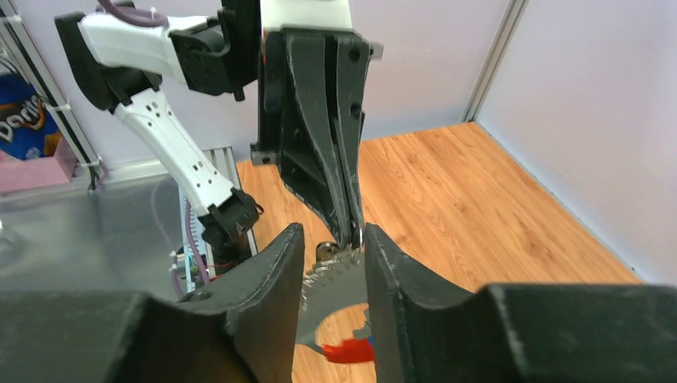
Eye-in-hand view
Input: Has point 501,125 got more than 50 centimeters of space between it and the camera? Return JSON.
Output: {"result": true}
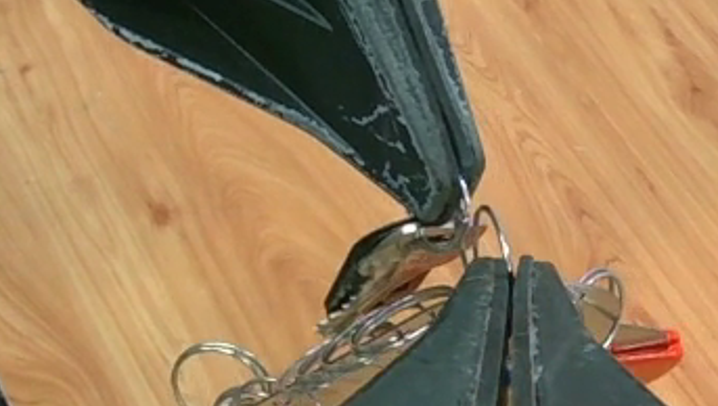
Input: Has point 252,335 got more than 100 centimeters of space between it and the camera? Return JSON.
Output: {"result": false}
